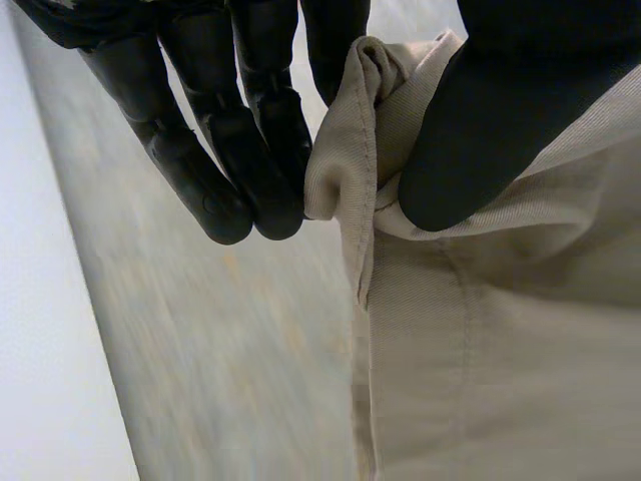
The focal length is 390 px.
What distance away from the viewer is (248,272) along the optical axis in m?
0.599

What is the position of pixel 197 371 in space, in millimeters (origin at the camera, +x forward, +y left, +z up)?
(582, 184, -189)

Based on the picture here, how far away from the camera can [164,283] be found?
0.640 metres

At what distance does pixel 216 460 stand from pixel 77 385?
223mm

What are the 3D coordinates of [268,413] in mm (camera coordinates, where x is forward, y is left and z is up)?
(540, 72, -234)

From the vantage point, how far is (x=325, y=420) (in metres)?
0.530

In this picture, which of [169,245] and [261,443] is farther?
[169,245]

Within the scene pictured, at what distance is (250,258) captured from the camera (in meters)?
0.605

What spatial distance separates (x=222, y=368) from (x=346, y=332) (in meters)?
0.189

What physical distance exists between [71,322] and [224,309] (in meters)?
0.238

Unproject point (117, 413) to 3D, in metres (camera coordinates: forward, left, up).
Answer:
(0.594, 0.310, -0.259)

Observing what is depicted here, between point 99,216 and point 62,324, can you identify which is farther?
point 99,216

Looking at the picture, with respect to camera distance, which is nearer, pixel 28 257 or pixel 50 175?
pixel 28 257

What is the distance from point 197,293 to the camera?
61.8 centimetres

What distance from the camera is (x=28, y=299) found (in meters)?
0.531

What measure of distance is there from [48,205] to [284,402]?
0.531 m

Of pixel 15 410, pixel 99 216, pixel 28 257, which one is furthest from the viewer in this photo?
pixel 99 216

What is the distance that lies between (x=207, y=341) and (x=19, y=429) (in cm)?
23.5

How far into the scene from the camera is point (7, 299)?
497mm

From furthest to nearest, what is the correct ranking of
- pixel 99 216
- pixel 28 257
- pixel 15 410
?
pixel 99 216 → pixel 28 257 → pixel 15 410

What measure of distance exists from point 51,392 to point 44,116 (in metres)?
0.585

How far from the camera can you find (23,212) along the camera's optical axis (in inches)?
23.76

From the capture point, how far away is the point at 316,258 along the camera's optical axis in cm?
57.2
